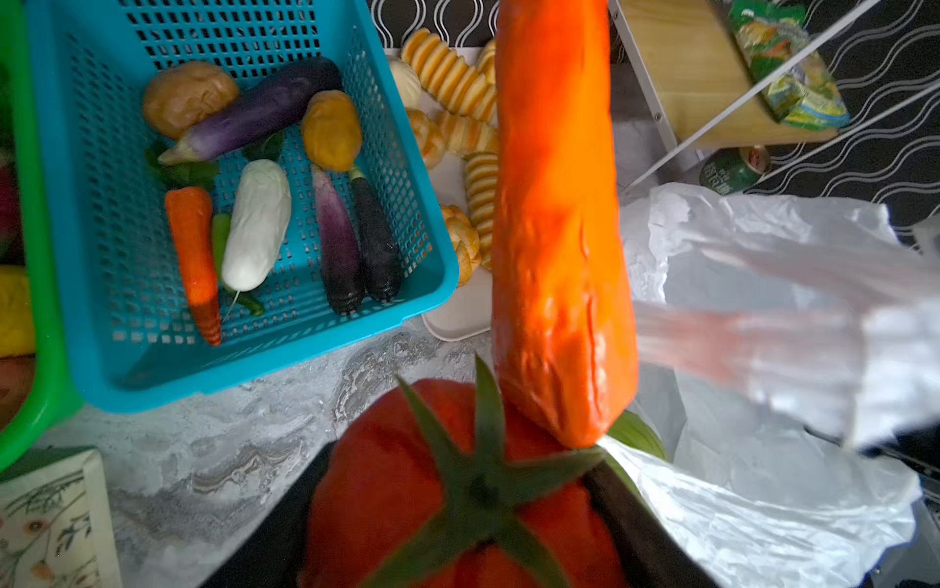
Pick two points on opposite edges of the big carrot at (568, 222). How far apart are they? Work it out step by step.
Actual span ≈ 2.9 cm
Edge pixels: (494, 226), (619, 220)
Span in the image = √((619 - 494)² + (226 - 220)²) = 125 px
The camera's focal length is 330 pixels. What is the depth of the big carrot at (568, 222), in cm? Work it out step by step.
Distance = focal length × actual span / span in the image = 330 × 2.9 / 125 = 7.7 cm
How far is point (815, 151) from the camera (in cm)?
53.7
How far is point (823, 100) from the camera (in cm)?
38.2
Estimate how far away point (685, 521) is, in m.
0.16
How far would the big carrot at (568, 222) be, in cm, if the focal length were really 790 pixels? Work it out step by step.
Distance = focal length × actual span / span in the image = 790 × 2.9 / 125 = 18.3 cm
